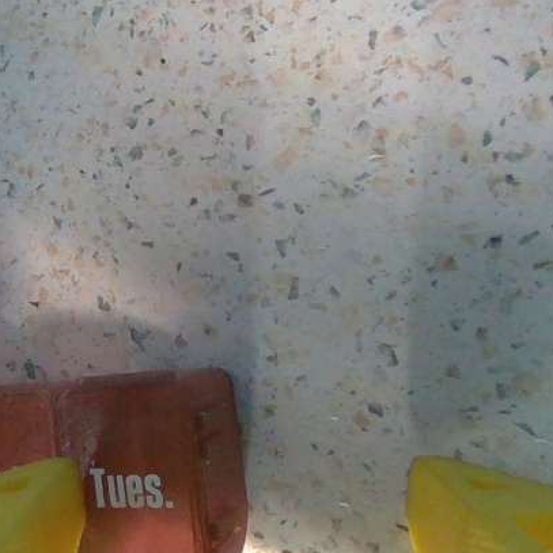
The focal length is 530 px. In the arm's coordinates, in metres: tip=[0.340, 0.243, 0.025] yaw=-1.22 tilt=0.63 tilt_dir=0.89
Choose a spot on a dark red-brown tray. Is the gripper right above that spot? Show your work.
Dark red-brown tray: pixel (146, 472)
Spot straight below the gripper: (268, 464)
Error right in the image: about -0.018 m
Error up in the image: about 0.001 m
Image right, in the arm's axes = (cos(yaw), sin(yaw)) = (cos(-1.22), sin(-1.22)) = (0.344, -0.939)
Image up, in the arm's axes = (-sin(yaw), cos(yaw)) = (0.939, 0.344)
Move = error right * image right + error up * image up = -0.018 * (0.344, -0.939) + 0.001 * (0.939, 0.344) = (-0.005, 0.017) m
New position = tip + move = (0.340, 0.243) + (-0.005, 0.017) = (0.335, 0.260) m
Length of the move = sqrt((-0.005)^2 + 0.017^2) = 0.018 m
Lined up (within 0.02 m)? 0.018 < 0.02, so yes
